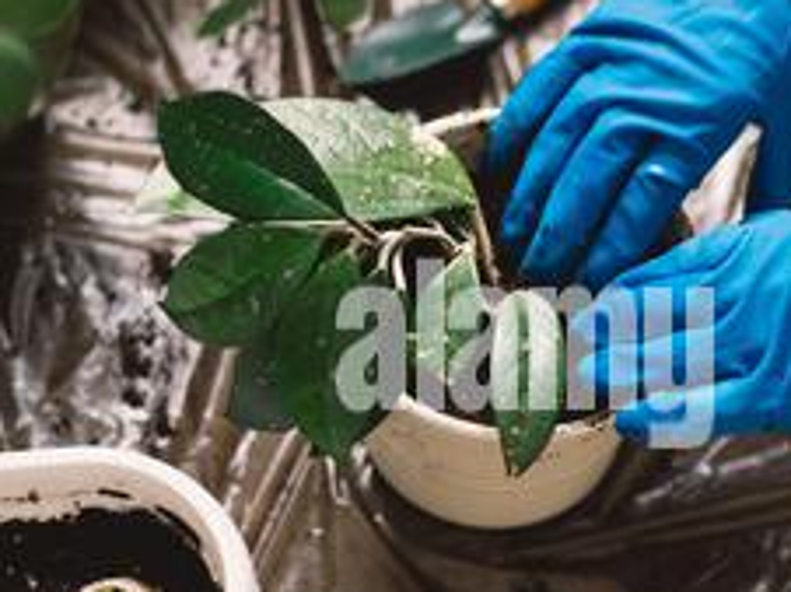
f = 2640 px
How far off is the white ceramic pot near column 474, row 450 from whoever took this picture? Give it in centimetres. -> 96.6 centimetres
